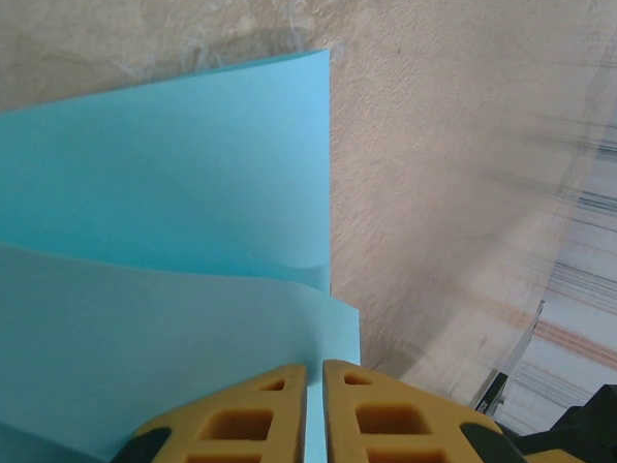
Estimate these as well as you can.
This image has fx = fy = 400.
Next: the spot at pixel x=183, y=149 or the spot at pixel x=382, y=141, which is closer to the camera? Answer in a sentence.
=> Pretty sure it's the spot at pixel x=183, y=149.
How distant is the spot at pixel x=21, y=348 from the spot at pixel x=382, y=141? Round it. Tell me briefly.
=> About 9 centimetres.
How far does the camera sit from the spot at pixel x=298, y=150? Round it. Tell me briefly.
=> Estimated at 8 centimetres.
Looking from the camera, how much further away is the spot at pixel x=595, y=85 than the spot at pixel x=21, y=348? Round it. Tell me briefly.
=> Approximately 28 centimetres.
In three-dimensional space, how far apart are the spot at pixel x=183, y=149 and the spot at pixel x=576, y=281? Round it. Tell me briefly.
=> approx 70 centimetres
Which one's further back, the spot at pixel x=576, y=281 or the spot at pixel x=307, y=316? Answer in a sentence.
=> The spot at pixel x=576, y=281 sits farther back.
